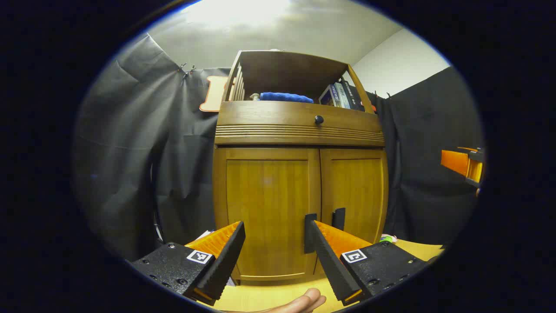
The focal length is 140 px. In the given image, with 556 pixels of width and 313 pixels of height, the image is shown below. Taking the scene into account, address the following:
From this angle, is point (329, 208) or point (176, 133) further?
point (176, 133)

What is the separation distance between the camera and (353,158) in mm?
367

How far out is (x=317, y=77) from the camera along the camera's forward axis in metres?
0.63

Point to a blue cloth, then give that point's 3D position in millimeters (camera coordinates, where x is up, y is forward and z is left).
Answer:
(284, 97), at (221, 399, -23)

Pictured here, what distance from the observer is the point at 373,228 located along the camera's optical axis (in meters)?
0.34

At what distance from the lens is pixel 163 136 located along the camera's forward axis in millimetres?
491

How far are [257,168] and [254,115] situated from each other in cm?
16.0

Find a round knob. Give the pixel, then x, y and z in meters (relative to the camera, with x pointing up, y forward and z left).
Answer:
(319, 119), at (0.119, 0.348, -0.113)

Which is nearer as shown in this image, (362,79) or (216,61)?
(216,61)

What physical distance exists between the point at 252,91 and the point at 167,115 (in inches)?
20.70

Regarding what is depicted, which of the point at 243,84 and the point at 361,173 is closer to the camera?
the point at 361,173

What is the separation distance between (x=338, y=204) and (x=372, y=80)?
184.8cm

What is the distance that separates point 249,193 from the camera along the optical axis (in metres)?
0.32

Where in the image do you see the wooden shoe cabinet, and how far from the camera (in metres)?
(299, 126), 0.358 metres

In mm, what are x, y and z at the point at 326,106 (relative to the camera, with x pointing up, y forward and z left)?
(184, 387, -154)

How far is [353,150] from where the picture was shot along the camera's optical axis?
0.37m

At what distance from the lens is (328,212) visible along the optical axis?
1.084 feet

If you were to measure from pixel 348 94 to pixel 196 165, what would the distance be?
33.45 inches

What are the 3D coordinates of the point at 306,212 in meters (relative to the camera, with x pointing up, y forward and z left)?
(-0.159, 0.331, -0.076)

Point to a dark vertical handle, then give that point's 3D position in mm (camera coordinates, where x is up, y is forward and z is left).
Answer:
(338, 218), at (-174, 305, -158)

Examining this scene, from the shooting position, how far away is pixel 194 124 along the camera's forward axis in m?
0.66
